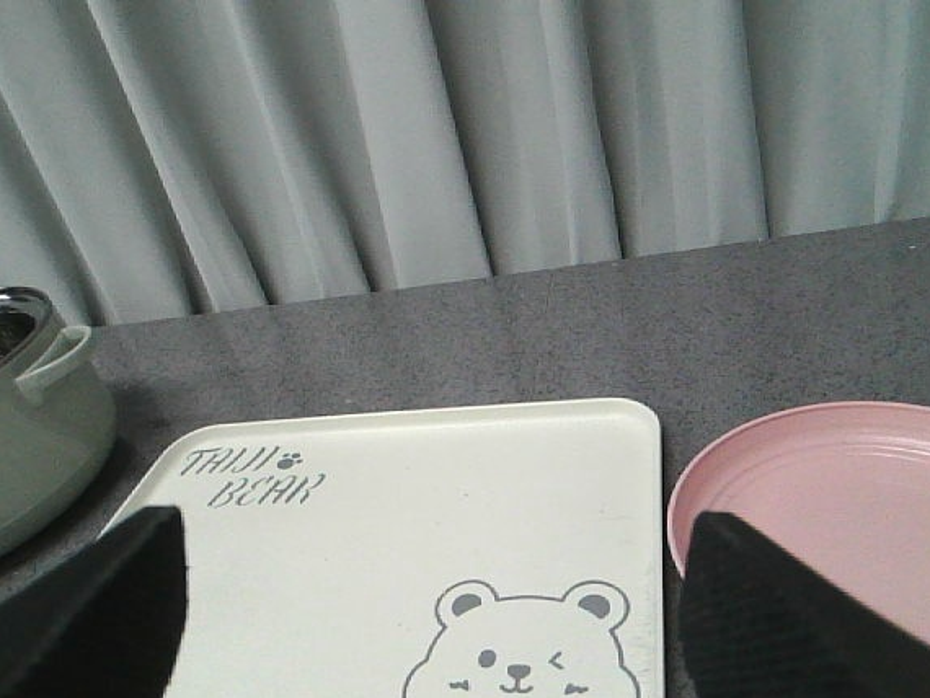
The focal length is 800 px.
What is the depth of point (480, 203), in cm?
78.0
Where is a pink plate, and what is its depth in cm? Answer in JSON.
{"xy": [854, 485], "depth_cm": 45.0}
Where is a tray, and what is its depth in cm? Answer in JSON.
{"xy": [426, 586], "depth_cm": 46.7}
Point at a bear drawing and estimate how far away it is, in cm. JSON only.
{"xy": [524, 672], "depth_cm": 40.2}
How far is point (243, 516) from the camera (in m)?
0.565
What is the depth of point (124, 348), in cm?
87.2
